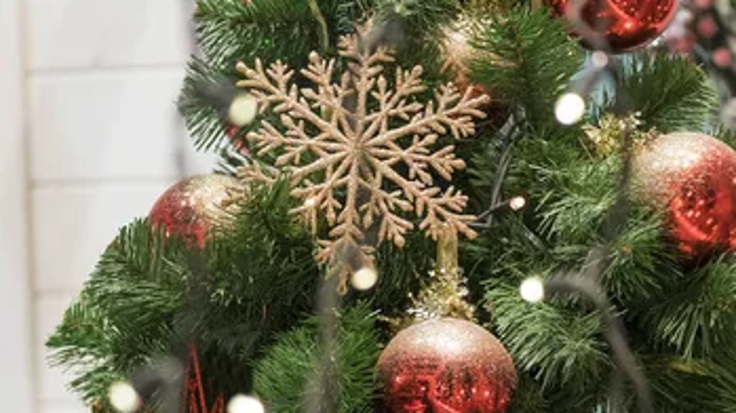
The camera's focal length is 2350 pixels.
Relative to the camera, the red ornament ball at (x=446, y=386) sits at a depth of 131.4 centimeters.
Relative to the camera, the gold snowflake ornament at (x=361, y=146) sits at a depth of 134.8 centimeters.
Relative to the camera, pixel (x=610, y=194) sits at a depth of 135.4 centimeters.
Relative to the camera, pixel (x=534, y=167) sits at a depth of 137.3 centimeters.
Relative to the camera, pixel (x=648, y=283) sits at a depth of 138.3 centimeters.
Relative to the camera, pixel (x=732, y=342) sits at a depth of 137.7 centimeters.
